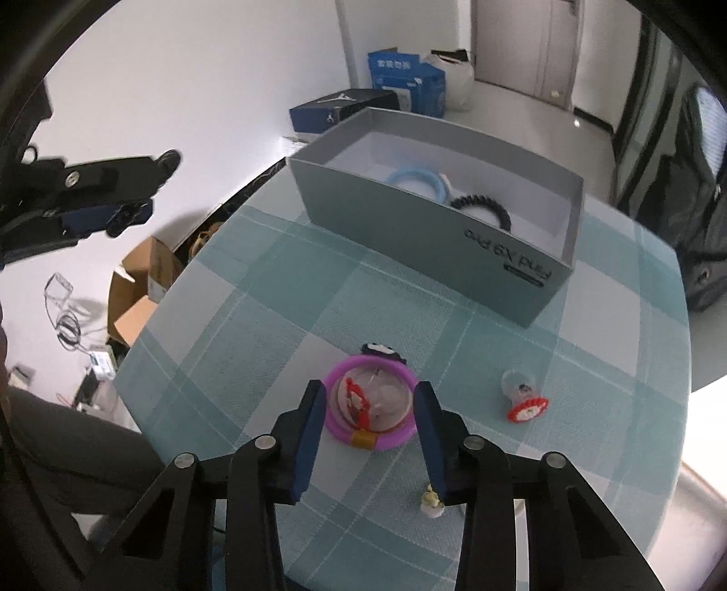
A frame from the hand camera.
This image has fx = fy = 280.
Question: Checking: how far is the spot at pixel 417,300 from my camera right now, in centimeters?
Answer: 17.3 cm

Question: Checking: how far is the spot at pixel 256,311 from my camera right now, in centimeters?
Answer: 18.1 cm

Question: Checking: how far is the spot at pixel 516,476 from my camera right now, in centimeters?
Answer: 6.3 cm

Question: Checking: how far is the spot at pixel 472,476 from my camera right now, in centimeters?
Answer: 6.4 cm

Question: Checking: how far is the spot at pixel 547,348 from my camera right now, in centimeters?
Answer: 14.7 cm

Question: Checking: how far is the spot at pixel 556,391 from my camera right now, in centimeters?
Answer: 13.4 cm

